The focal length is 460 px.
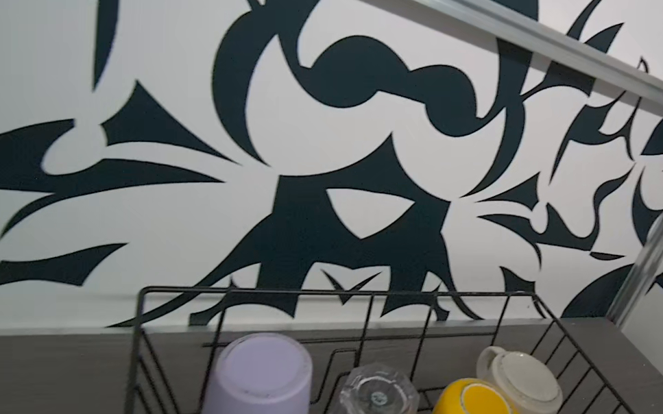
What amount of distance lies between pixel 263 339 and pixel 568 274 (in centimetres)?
62.6

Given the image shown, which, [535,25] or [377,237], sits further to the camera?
[377,237]

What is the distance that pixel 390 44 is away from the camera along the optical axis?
0.52 m

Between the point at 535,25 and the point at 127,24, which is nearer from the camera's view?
the point at 127,24

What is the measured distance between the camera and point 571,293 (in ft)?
2.56

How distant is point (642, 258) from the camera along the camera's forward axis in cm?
78.4

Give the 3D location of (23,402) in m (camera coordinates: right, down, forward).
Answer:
(-0.242, 0.154, 0.471)

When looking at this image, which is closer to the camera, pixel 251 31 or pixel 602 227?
pixel 251 31

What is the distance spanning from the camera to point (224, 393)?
316 millimetres

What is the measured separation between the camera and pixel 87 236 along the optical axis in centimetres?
54.5

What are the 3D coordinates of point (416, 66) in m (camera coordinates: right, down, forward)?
(0.102, -0.153, 0.534)

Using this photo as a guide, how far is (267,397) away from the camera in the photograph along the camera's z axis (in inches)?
12.28

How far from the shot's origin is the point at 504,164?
62.1cm

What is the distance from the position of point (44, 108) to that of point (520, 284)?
643mm

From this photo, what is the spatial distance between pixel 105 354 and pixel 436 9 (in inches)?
18.10

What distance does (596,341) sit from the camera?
0.72 m

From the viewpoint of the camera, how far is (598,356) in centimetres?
68.7

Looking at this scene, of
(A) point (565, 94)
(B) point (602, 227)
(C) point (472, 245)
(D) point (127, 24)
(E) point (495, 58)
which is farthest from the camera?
(B) point (602, 227)

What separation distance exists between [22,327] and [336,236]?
0.32 meters

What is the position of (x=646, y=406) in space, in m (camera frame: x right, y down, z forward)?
(0.486, 0.293, 0.601)

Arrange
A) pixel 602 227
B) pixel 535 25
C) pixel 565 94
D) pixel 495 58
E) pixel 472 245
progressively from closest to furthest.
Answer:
pixel 535 25 → pixel 495 58 → pixel 565 94 → pixel 472 245 → pixel 602 227

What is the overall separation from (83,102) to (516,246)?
0.56m

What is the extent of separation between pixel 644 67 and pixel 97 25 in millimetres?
658
